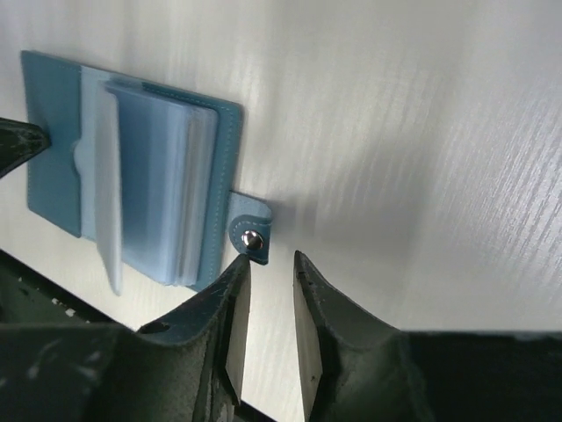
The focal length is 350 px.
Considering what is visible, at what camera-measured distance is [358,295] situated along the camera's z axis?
15.2 cm

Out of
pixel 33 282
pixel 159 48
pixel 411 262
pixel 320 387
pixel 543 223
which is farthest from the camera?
pixel 33 282

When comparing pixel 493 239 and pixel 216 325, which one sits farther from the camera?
pixel 493 239

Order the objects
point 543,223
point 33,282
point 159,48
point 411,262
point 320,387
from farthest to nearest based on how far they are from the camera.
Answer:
point 33,282 → point 159,48 → point 411,262 → point 543,223 → point 320,387

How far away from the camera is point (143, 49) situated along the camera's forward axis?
168 mm

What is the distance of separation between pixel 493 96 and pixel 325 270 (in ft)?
0.30

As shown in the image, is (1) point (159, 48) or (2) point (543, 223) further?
(1) point (159, 48)

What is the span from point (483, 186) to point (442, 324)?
0.06 metres

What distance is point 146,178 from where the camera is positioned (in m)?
0.17

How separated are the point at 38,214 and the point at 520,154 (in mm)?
280

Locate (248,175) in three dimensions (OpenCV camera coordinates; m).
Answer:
(-0.015, -0.018, 0.161)

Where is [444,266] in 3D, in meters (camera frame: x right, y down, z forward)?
(0.063, 0.020, 0.132)

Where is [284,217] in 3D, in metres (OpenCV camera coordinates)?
(0.002, 0.002, 0.158)

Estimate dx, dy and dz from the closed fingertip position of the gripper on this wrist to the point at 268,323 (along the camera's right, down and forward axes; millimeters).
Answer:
(-3, 37, 31)

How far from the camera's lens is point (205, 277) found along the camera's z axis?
0.18m

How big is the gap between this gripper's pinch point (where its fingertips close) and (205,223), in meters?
0.04

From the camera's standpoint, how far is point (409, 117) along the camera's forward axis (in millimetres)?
124

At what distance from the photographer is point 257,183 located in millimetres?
159

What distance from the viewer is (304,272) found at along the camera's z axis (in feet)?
0.39

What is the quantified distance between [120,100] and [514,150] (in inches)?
6.47

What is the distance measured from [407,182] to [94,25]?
17.6 cm

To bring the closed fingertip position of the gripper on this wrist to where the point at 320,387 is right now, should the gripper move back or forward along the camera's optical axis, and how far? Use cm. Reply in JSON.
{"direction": "back", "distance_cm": 7.7}

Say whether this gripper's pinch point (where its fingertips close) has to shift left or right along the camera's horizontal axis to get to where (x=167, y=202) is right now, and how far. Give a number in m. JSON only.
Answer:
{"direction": "left", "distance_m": 0.051}

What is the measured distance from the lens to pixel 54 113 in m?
0.20

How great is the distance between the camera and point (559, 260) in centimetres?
11.5

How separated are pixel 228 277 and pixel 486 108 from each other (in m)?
0.10

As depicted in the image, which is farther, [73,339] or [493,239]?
[493,239]
